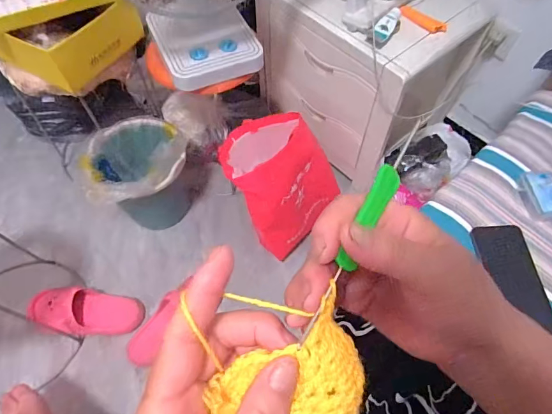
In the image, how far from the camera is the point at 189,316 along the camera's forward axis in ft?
0.578

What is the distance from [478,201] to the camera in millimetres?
636

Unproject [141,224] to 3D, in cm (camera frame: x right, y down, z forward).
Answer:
(-40.1, 5.2, 120.1)

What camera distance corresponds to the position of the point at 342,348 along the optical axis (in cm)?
18.5

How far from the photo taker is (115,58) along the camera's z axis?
38.18 inches

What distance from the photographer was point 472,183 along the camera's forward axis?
0.654m

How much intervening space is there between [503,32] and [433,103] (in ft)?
0.887

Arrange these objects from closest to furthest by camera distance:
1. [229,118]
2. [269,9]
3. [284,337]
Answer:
[284,337]
[269,9]
[229,118]

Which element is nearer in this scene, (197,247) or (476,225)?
(476,225)

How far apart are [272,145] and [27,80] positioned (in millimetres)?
600

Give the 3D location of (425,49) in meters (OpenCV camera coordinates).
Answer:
(0.361, -0.381, 0.915)

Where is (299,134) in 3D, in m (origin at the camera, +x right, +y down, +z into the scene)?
(0.058, -0.177, 0.941)

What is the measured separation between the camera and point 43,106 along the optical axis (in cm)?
130.2

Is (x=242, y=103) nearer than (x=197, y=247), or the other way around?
(x=197, y=247)

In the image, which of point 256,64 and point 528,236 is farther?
point 256,64

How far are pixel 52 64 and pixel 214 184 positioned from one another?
0.571 meters

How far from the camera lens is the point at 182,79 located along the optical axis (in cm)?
88.1

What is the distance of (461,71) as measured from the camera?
1163mm

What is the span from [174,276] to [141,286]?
10.3 centimetres

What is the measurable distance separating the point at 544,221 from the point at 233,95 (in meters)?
0.968

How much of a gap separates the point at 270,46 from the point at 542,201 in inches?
34.08

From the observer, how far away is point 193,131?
4.036ft

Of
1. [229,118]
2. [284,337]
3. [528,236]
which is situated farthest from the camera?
[229,118]
